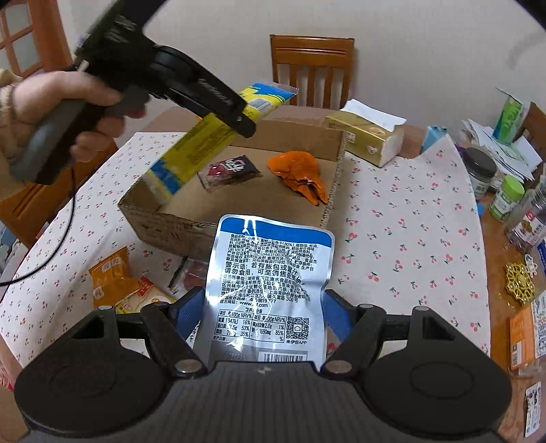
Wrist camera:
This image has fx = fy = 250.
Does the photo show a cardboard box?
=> yes
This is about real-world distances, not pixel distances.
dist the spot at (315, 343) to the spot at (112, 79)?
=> 21.8 cm
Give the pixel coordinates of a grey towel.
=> not in frame
